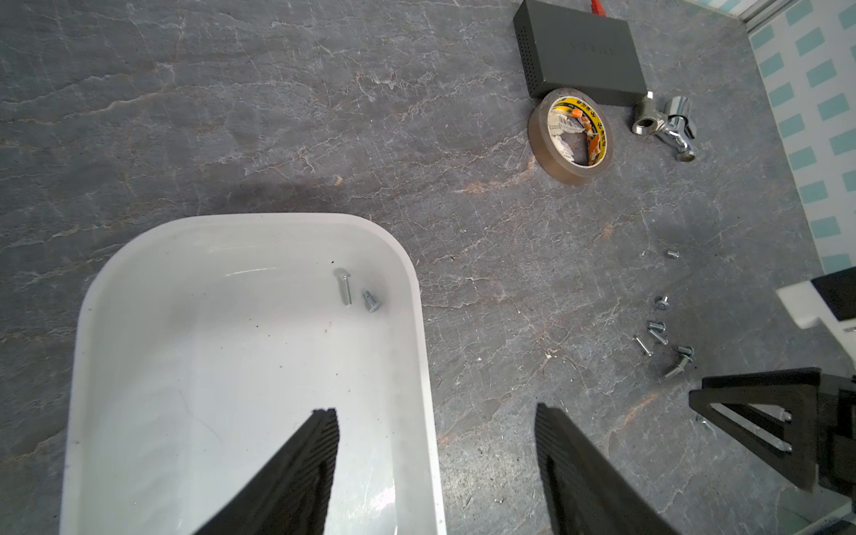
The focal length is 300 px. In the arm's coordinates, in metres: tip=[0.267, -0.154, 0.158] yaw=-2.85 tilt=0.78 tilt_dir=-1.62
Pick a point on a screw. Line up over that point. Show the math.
Screw: at (372, 303)
Spot straight below the gripper: (373, 380)
Offset right in the picture ≈ -0.004 m
Offset up in the picture ≈ 0.054 m
Picture right, in the arm's axes = (cos(yaw), sin(yaw)) = (cos(-2.85), sin(-2.85)) = (-0.958, -0.287)
Picture up, in the arm's axes = (-sin(yaw), cos(yaw)) = (0.287, -0.958)
Move = offset right × picture right + offset up × picture up = -0.004 × (-0.958, -0.287) + 0.054 × (0.287, -0.958) = (0.019, -0.051) m
New position = tip + move = (0.267, -0.154) + (0.019, -0.051) = (0.286, -0.205) m
Length of the move = √(0.019² + (-0.051)²) = 0.054 m
Already lined up (within 0.02 m)? 0.054 ≥ 0.02, so no
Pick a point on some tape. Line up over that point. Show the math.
Tape: at (563, 104)
Spot straight below the gripper: (373, 380)
Offset right in the picture ≈ 0.195 m
Offset up in the picture ≈ 0.265 m
Picture right, in the arm's axes = (cos(yaw), sin(yaw)) = (cos(-2.85), sin(-2.85)) = (-0.958, -0.287)
Picture up, in the arm's axes = (-sin(yaw), cos(yaw)) = (0.287, -0.958)
Move = offset right × picture right + offset up × picture up = 0.195 × (-0.958, -0.287) + 0.265 × (0.287, -0.958) = (-0.111, -0.310) m
New position = tip + move = (0.267, -0.154) + (-0.111, -0.310) = (0.156, -0.464) m
Length of the move = √((-0.111)² + (-0.310)²) = 0.329 m
Already lined up (within 0.02 m)? 0.329 ≥ 0.02, so no
